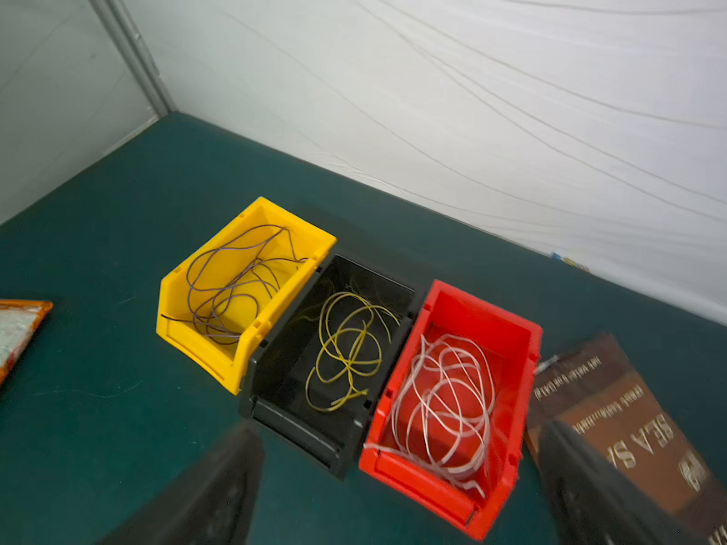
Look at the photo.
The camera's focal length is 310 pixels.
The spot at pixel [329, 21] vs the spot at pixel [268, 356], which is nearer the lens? spot at pixel [268, 356]
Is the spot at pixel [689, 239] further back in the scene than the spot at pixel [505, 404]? Yes
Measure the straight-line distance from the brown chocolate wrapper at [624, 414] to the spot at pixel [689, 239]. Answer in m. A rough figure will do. 0.23
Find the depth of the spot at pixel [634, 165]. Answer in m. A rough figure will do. 0.33
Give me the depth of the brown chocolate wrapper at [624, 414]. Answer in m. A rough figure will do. 0.31
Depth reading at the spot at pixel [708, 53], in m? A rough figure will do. 0.24
